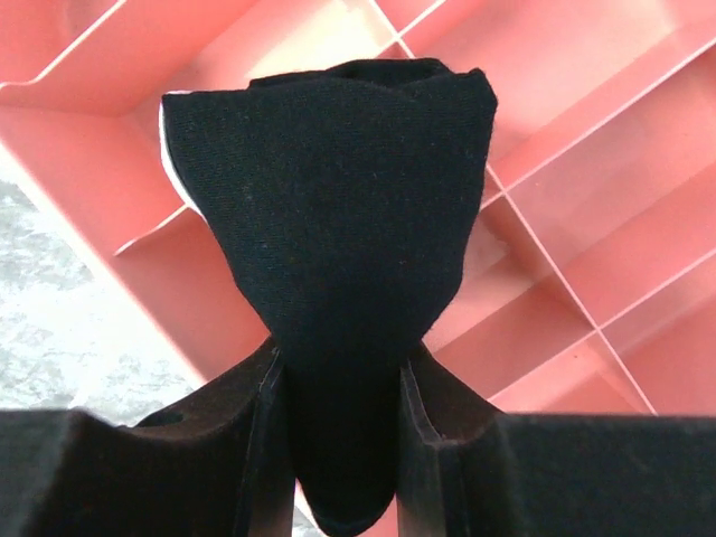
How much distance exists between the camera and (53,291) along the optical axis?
0.245 m

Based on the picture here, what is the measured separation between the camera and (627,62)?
0.210m

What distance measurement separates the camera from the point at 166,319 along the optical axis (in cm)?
16.0

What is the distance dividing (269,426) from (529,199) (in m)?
0.184

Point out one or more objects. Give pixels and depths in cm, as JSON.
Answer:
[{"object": "underwear", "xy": [333, 201], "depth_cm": 9.4}, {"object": "pink tray", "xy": [669, 281], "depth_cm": 18.7}]

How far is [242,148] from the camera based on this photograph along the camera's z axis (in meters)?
0.095

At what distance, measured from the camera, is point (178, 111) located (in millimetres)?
97

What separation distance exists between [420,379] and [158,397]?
0.205 metres

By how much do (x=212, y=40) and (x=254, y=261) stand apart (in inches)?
6.22

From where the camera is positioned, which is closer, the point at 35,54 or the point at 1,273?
the point at 35,54

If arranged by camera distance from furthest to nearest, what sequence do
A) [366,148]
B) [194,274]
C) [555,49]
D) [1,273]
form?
[1,273]
[555,49]
[194,274]
[366,148]

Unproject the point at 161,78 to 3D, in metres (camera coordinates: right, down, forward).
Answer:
(-0.086, -0.084, 0.214)

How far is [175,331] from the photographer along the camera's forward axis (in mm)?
160

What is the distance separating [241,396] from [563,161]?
0.192m

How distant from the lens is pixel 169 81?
22.0 centimetres

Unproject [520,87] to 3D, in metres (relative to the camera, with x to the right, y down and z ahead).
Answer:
(0.073, -0.081, 0.215)

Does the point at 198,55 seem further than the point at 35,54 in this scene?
Yes

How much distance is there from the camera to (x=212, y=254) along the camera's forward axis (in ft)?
0.645
